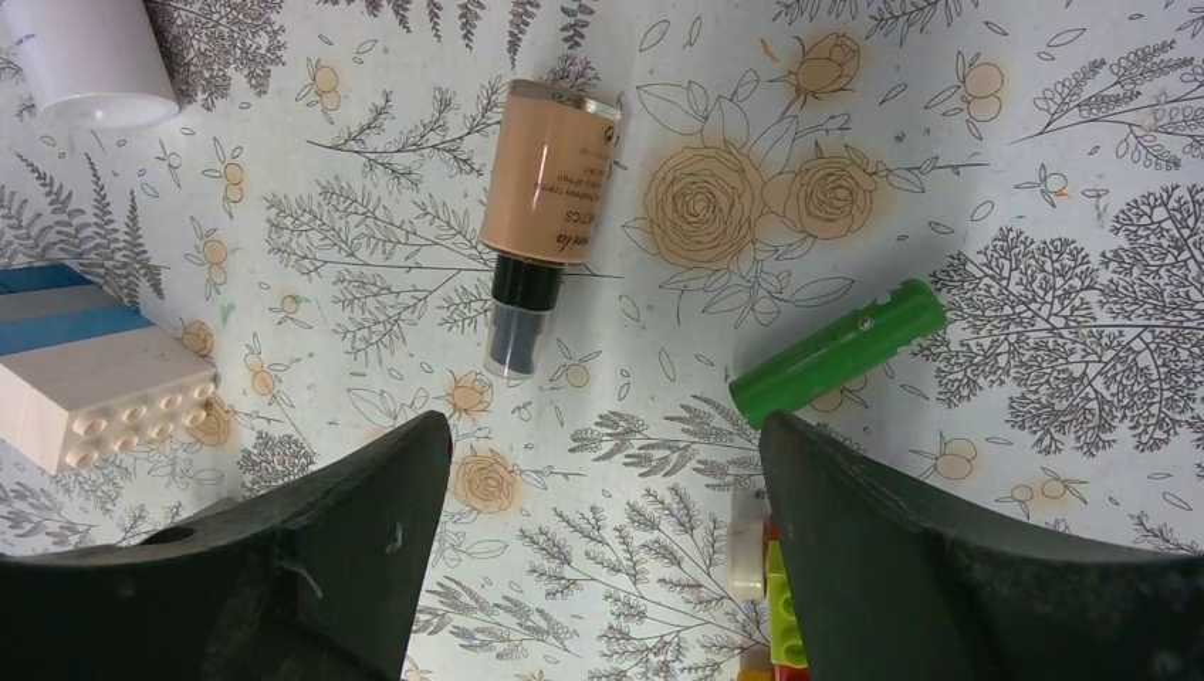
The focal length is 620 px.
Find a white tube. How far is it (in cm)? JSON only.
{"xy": [90, 57], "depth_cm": 21.9}
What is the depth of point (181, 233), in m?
0.271
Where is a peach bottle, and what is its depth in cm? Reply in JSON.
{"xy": [558, 124], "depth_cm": 18.0}
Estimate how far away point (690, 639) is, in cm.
24.7
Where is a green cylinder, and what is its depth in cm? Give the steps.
Position in the image: (859, 341)
Endpoints: (738, 410), (936, 298)
Size in the image = sqrt((936 - 738)**2 + (410 - 298)**2) = 227 px
Real size ~ 6.8 cm
Distance from the camera = focal length * real size / size in the image = 620 * 6.8 / 227 = 18.6 cm
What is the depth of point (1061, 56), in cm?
17.2
